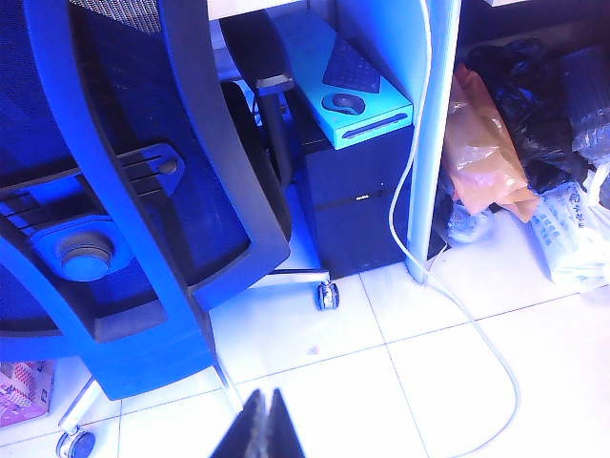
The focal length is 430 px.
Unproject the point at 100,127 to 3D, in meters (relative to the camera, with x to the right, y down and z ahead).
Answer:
(-0.182, -0.087, 0.377)

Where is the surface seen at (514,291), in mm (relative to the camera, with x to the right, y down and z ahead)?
(477, 150, 1021)

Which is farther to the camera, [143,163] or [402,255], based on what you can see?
[402,255]

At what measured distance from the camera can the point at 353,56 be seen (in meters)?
0.889

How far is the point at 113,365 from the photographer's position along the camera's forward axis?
604mm

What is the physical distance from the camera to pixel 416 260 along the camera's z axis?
99.8 centimetres

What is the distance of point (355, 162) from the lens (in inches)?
32.22

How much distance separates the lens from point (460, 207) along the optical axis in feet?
3.308

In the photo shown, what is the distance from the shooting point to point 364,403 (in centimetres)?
90.0

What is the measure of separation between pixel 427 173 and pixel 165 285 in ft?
1.640

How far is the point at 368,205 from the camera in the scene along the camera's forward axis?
0.914 meters

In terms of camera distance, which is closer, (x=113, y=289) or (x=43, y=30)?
(x=43, y=30)

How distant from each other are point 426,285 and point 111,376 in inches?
28.34

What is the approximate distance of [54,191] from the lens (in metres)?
0.457

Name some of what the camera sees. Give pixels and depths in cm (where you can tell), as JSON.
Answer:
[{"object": "teal box", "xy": [348, 86], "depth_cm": 81.8}, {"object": "white cable", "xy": [415, 260]}, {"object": "dark computer case", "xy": [353, 200], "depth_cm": 89.3}, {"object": "chair caster", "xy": [327, 296], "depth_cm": 102.5}]

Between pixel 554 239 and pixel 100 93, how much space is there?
3.190ft

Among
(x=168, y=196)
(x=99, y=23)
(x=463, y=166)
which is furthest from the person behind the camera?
(x=463, y=166)

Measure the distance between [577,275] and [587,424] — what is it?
328 mm
